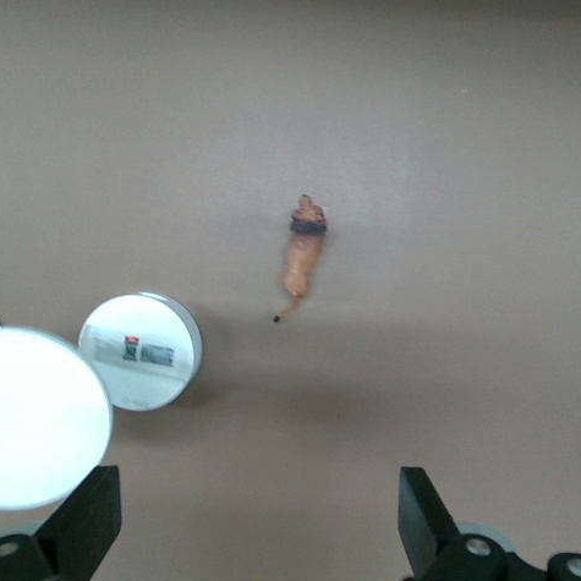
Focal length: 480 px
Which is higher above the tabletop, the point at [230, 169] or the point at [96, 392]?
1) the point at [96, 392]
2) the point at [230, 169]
1) the point at [96, 392]
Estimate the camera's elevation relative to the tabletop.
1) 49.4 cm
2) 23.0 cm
1) 49.4 cm
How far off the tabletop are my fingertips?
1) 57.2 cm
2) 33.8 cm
2) 33.8 cm
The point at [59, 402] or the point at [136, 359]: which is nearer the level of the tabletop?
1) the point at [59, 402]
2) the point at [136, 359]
2) the point at [136, 359]
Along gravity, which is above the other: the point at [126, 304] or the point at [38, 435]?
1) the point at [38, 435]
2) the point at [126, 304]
1) the point at [38, 435]
